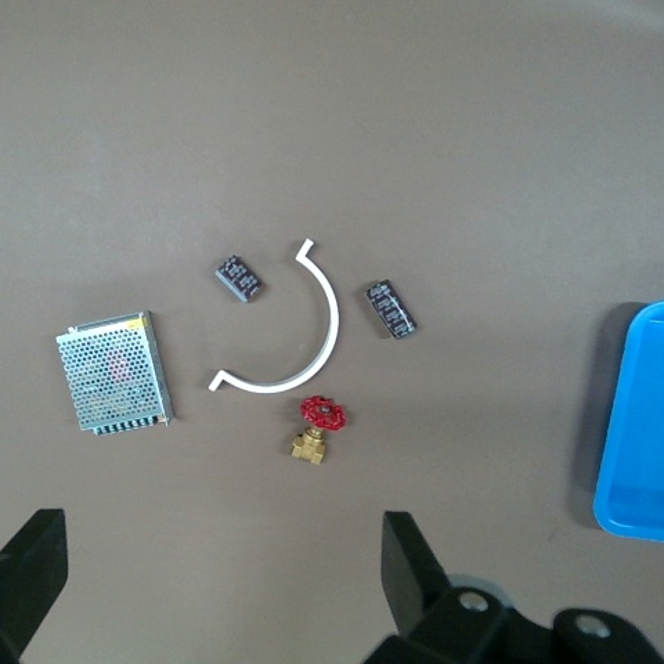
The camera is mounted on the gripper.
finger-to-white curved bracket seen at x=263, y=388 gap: 17.1 inches
